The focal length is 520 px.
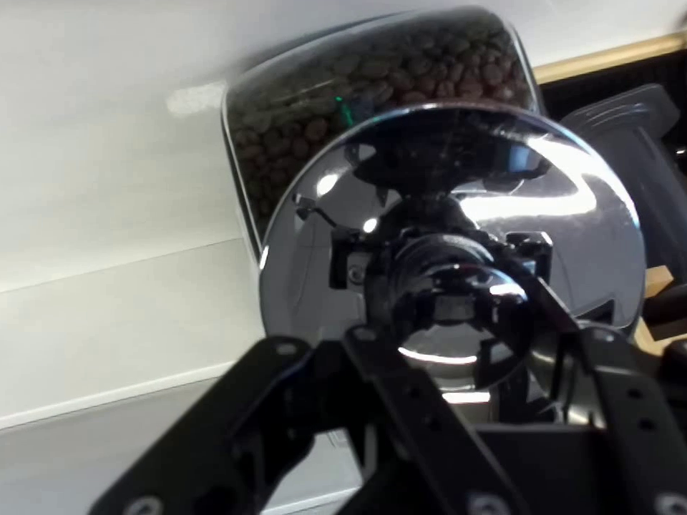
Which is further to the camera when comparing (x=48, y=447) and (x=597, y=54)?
(x=48, y=447)

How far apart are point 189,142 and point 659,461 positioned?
0.293m

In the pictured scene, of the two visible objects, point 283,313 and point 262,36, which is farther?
point 262,36

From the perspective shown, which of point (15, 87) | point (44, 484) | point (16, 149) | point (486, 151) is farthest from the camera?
point (44, 484)

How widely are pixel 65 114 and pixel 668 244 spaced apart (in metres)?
0.341

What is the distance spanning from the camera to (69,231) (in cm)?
36.4

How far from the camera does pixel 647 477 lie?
7.2cm

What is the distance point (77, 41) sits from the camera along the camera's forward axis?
9.71 inches

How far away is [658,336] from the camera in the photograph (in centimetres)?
30.1

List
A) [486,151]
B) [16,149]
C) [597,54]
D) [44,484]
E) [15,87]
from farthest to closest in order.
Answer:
[44,484]
[597,54]
[16,149]
[15,87]
[486,151]

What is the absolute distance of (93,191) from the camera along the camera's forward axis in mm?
336

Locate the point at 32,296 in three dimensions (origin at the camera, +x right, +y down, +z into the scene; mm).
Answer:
(-238, 30, 408)

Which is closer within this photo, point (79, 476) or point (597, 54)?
point (597, 54)

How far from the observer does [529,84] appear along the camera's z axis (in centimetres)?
21.4

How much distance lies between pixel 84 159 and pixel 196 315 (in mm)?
136

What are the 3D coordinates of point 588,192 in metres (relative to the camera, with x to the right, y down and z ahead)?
(0.081, -0.021, 0.172)

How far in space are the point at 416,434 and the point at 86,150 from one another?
0.287m

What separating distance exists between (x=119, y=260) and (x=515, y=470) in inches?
14.99

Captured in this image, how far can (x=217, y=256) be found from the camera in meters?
0.410

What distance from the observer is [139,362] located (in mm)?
381

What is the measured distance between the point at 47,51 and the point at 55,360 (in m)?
0.231

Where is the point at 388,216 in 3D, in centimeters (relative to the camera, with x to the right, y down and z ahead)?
(1.5, -1.4, 17.4)

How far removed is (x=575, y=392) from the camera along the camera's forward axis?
0.117 metres
